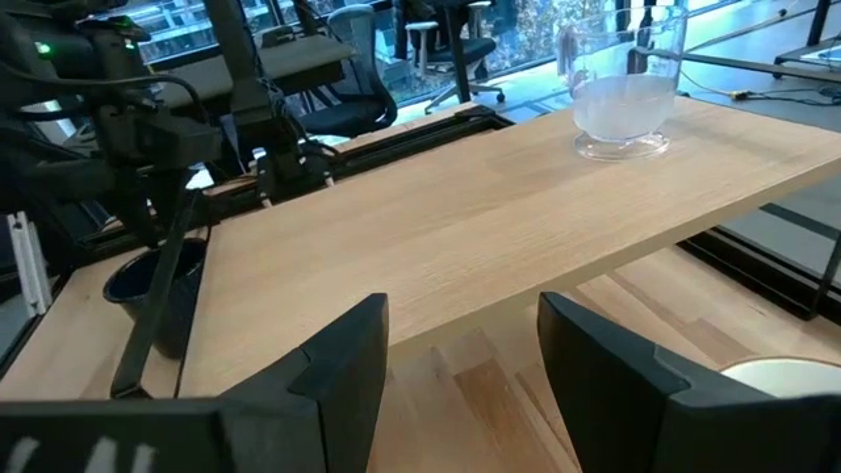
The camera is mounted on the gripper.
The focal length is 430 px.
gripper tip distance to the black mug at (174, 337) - 19.1 cm
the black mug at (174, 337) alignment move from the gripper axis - left: 14.7 cm, down: 7.4 cm
